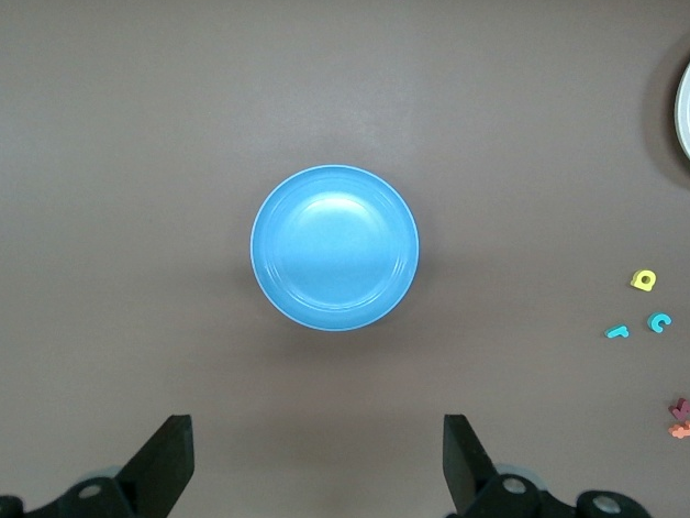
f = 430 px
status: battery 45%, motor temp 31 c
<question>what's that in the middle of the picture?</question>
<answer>it's a round blue plate.</answer>
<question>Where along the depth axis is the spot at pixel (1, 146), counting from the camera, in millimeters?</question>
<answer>500 mm</answer>
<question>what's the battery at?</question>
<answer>it's at 45%</answer>
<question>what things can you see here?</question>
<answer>a blue plate, a few small colourful pieces, part of a white round object at the right edge, and two black gripper fingers.</answer>
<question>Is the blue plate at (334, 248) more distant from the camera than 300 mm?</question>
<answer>yes</answer>
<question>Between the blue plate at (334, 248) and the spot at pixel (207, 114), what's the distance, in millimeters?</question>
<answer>215 mm</answer>
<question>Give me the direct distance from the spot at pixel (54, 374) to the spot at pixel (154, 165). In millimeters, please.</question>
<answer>304 mm</answer>
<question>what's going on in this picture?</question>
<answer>a gripper's two dark fingers are over a plain greyish surface with a blue plate in the middle and some small colourful pieces off to the right.</answer>
